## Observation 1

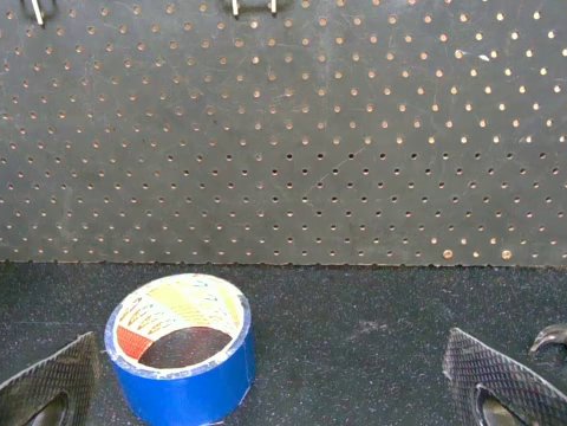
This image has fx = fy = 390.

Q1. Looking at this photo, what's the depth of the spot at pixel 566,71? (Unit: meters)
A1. 0.299 m

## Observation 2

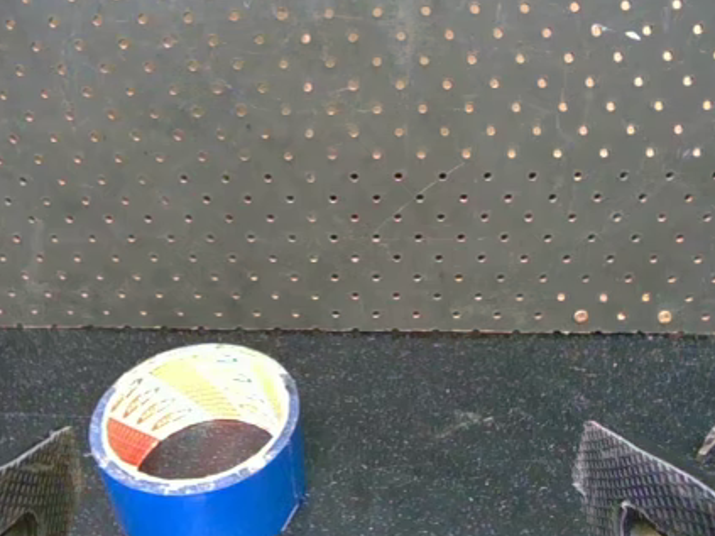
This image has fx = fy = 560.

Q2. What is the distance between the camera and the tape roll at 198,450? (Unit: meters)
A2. 0.285 m

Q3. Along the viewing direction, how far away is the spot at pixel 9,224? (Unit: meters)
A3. 0.348 m

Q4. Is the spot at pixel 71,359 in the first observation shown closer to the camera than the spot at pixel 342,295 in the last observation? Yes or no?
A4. Yes

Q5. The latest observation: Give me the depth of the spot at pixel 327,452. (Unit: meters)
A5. 0.284 m

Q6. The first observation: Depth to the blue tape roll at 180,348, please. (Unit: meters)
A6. 0.285 m

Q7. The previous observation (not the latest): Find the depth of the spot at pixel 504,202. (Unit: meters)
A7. 0.336 m

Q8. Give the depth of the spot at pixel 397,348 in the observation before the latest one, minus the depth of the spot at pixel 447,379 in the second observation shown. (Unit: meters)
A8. -0.047 m

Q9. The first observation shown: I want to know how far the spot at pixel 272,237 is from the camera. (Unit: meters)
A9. 0.358 m

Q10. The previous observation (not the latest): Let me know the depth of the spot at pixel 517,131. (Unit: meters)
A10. 0.316 m

